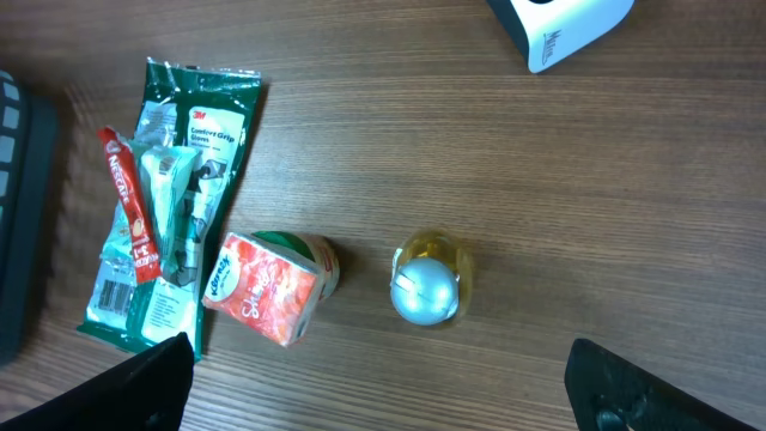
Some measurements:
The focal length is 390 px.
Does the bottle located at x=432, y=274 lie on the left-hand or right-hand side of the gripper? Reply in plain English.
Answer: To line up with the bottle located at x=432, y=274, the gripper must shift right.
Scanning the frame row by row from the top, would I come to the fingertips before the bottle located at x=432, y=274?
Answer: No.
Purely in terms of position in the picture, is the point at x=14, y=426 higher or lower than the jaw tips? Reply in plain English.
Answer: In the picture, the point at x=14, y=426 appears lower than the jaw tips.
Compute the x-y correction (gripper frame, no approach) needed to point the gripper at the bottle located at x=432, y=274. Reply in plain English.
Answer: To center the bottle located at x=432, y=274 on the tool axis, the gripper moves 0.9 inches right and 1.1 inches down.
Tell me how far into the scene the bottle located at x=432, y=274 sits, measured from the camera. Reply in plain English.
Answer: The bottle located at x=432, y=274 sits 7.0 inches from the camera.
